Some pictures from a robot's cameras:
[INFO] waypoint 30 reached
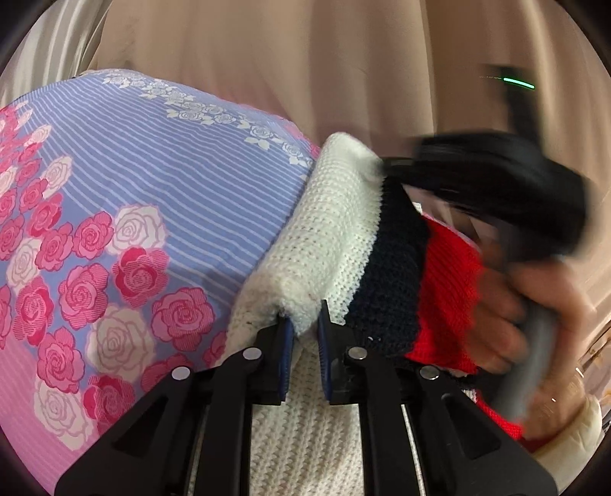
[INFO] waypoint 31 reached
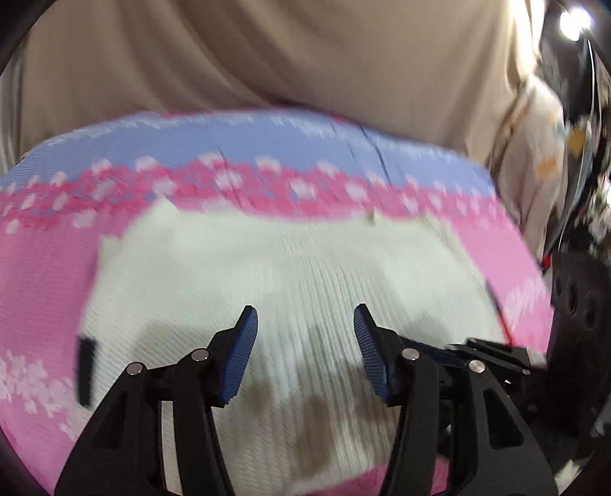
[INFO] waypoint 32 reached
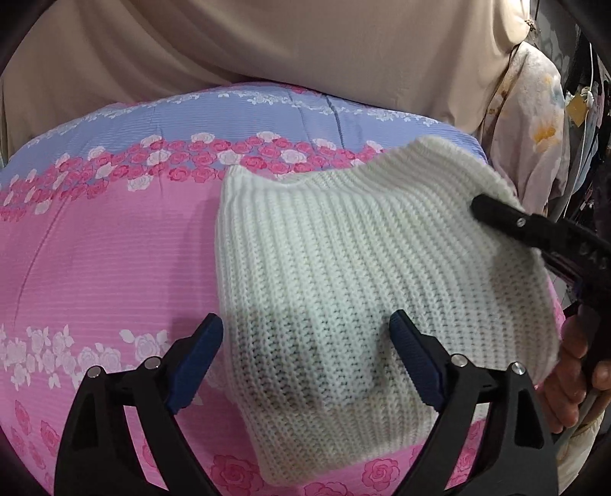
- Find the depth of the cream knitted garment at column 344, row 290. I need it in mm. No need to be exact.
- Roughly 133 mm from the viewpoint.
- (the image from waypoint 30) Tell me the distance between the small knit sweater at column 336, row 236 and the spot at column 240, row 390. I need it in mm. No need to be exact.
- Somewhere around 99 mm.
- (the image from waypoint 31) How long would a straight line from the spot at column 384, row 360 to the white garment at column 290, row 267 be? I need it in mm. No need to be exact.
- Around 153 mm.
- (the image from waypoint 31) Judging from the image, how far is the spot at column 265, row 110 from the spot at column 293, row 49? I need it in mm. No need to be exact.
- Around 172 mm.
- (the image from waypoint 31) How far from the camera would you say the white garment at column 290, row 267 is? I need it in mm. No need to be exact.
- Estimated at 221 mm.
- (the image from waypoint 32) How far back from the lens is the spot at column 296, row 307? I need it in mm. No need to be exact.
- It's 125 mm away.
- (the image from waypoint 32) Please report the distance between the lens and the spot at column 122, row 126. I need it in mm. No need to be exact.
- Depth: 285 mm.
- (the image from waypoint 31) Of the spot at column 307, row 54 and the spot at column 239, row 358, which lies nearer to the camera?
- That's the spot at column 239, row 358.
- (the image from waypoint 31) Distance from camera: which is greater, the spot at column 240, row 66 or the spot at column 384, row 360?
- It would be the spot at column 240, row 66.
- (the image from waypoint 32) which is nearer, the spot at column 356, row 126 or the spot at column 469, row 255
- The spot at column 469, row 255, it seems.
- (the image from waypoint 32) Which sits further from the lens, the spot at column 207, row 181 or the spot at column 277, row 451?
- The spot at column 207, row 181.
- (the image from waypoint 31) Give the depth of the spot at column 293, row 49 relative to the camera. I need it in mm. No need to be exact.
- Somewhere near 345 mm.
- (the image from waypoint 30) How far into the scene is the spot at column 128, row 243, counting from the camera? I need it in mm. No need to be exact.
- I'd estimate 129 mm.
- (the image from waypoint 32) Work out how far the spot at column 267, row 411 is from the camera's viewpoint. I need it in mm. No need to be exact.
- Somewhere near 106 mm.
